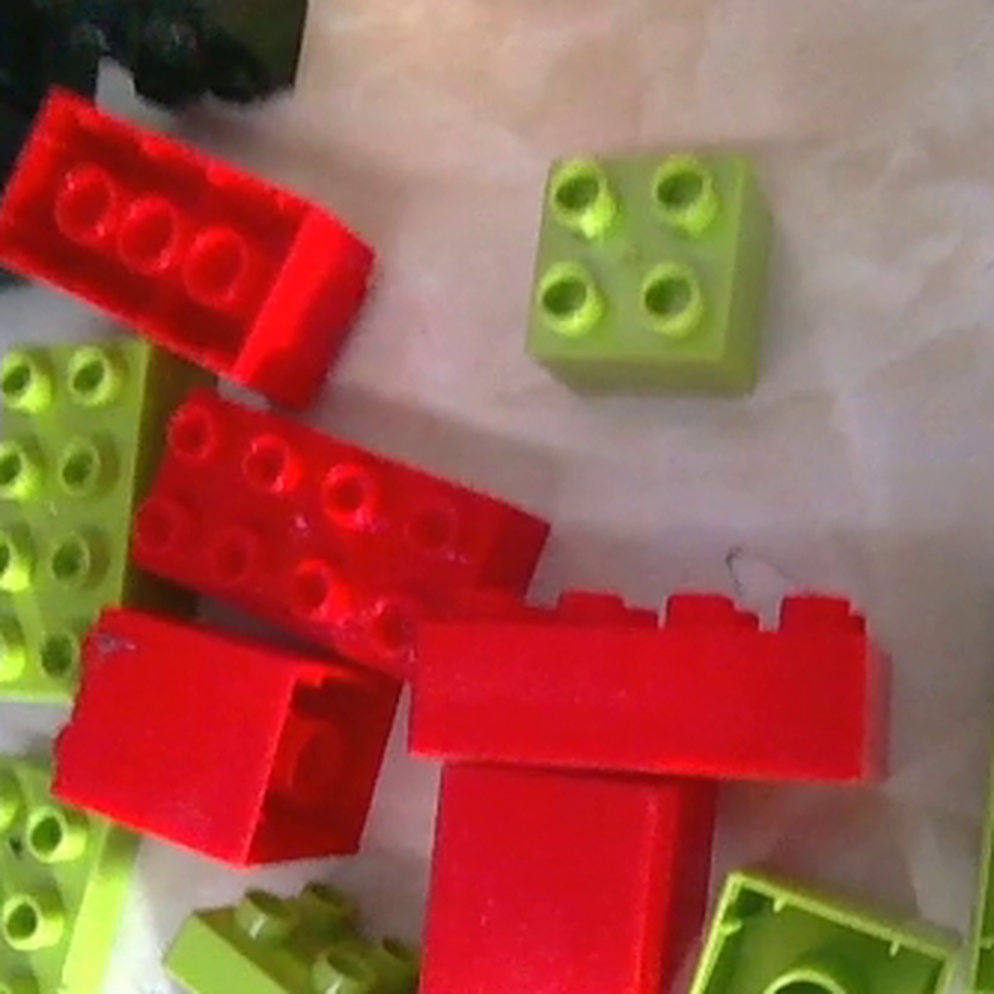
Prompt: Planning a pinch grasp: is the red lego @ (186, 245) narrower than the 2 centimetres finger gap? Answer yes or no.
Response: no

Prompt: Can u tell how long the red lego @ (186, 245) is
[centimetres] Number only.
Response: 6.8

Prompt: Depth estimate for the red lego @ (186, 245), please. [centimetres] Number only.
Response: 19.8

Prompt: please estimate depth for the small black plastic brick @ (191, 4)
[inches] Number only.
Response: 7.6

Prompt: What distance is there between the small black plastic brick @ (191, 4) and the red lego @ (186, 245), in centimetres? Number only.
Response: 3.9

